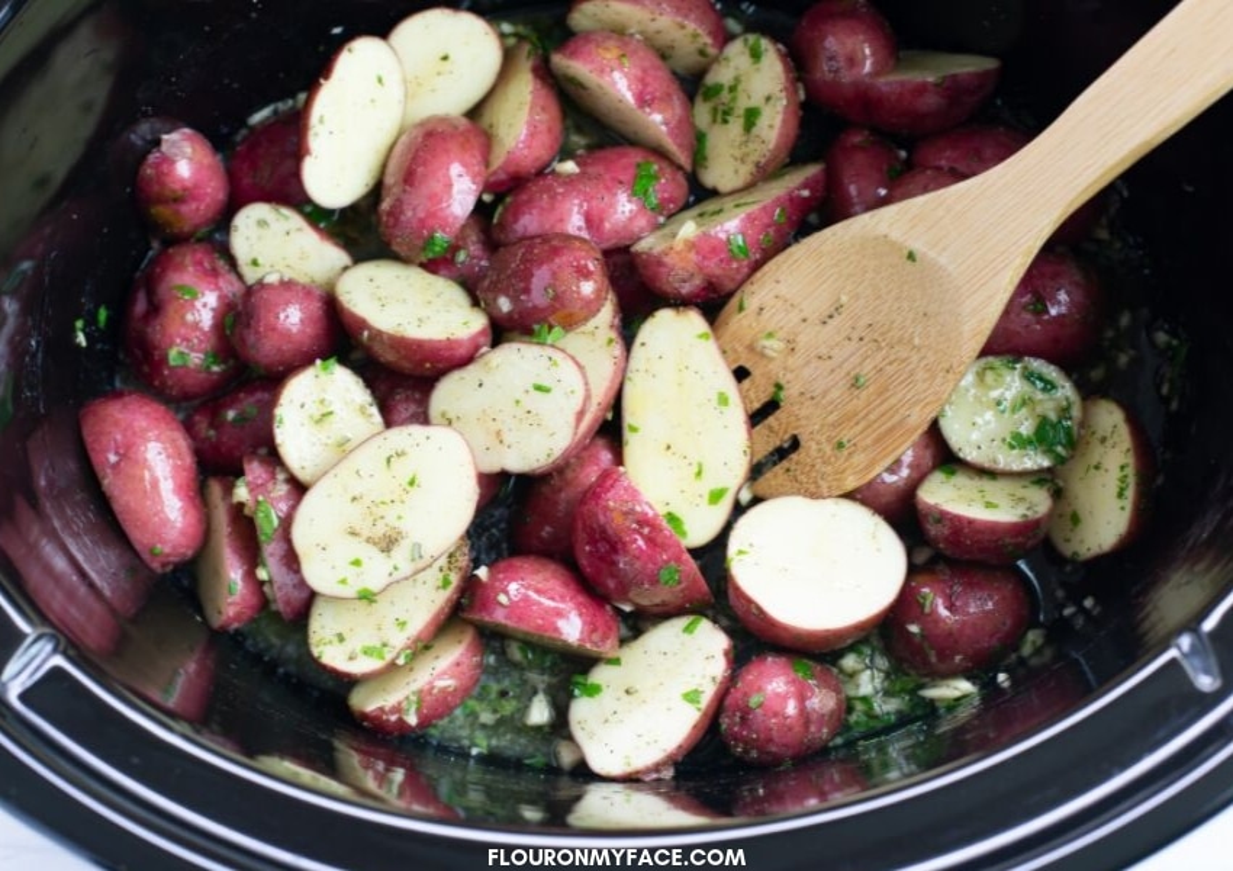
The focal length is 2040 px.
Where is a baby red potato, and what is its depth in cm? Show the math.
Position in the image: (595, 198)
Endpoints: (493, 219), (686, 180)
Apparent size = √((686 - 493)² + (219 - 180)²) = 197 px
Actual size ≈ 5.3 cm
Distance from the camera = focal length × actual size / apparent size = 2040 × 5.3 / 197 = 54.9 cm
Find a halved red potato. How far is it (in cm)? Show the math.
Position in the image: (676, 410)
Endpoints: (667, 308), (699, 546)
Apparent size = √((699 - 667)² + (546 - 308)²) = 240 px
Actual size ≈ 6.3 cm
Distance from the camera = focal length × actual size / apparent size = 2040 × 6.3 / 240 = 53.5 cm
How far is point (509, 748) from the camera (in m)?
0.536
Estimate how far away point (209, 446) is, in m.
0.543
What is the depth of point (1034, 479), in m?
0.539
